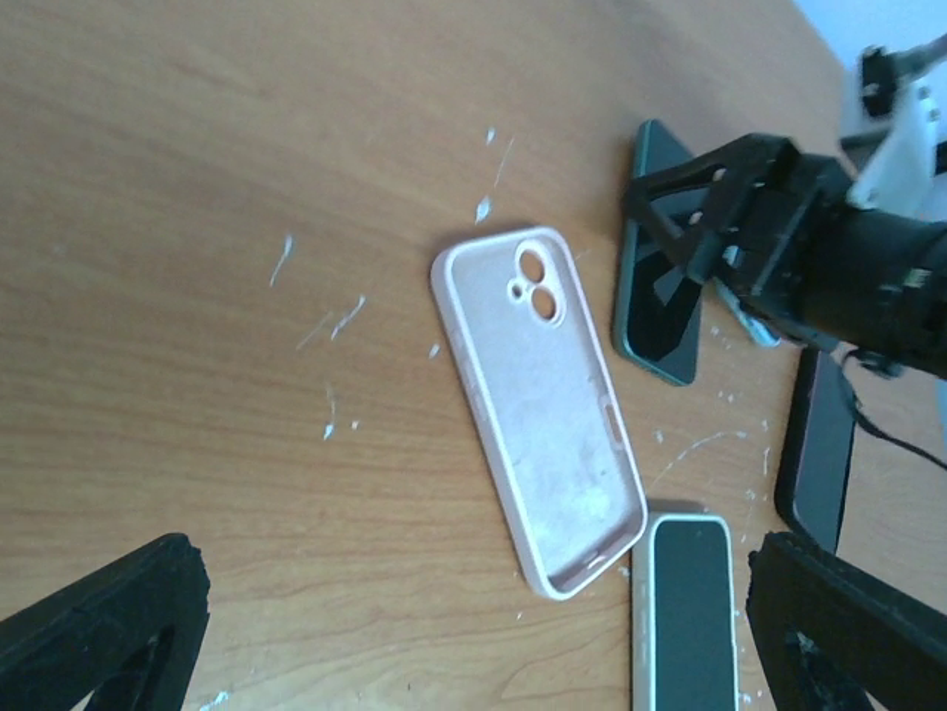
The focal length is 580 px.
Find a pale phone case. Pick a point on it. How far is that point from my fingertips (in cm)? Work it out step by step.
Where the fingertips would meet: at (477, 569), depth ~ 9.5 cm
Pale phone case: at (530, 363), depth ~ 25.5 cm
Ahead = object depth - fingertip depth = 25.5 - 9.5 = 16.0 cm
Right of the fingertips ~ 2.6 cm
Down from the fingertips ~ -3.2 cm
Total distance = sqrt(ahead**2 + right**2 + down**2) = sqrt(16.0**2 + 2.6**2 + (-3.2)**2) = 16.5 cm
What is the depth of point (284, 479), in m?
0.183
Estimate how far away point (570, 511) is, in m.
0.256
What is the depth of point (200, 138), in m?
0.182
